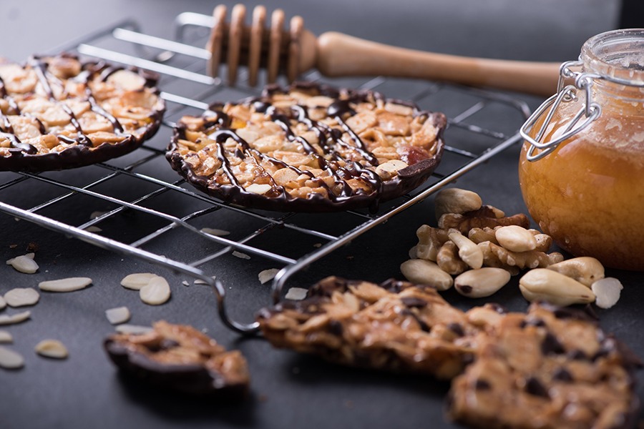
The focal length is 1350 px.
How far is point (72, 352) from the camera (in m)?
0.376
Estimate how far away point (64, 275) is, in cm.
41.0
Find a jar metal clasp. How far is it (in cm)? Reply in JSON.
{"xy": [554, 105], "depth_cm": 41.1}
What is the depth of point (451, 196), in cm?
43.6
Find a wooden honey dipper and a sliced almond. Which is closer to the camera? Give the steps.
Wooden honey dipper: at (355, 56), depth ~ 53.6 cm
Sliced almond: at (65, 284), depth ~ 40.3 cm
Depths: 40.3 < 53.6
Closer: sliced almond
